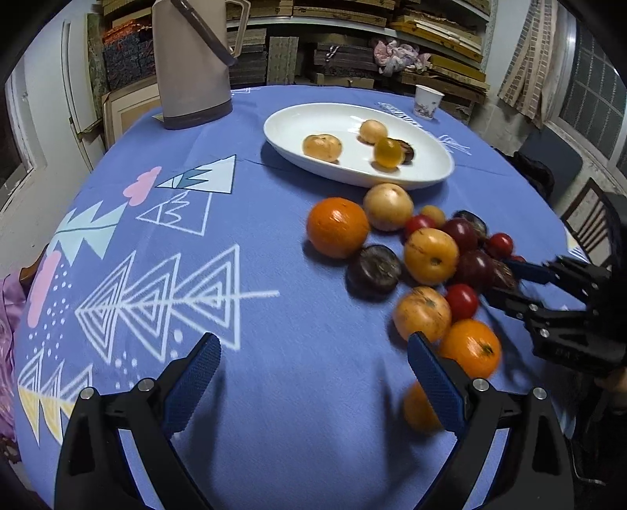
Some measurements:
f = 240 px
In camera coordinates, the white plate has a depth of 12.0 inches.
The true width of the orange fruit located at (338, 227) is 1.8 inches.
The distance between the lens and the orange fruit located at (338, 227) is 6.4 inches.
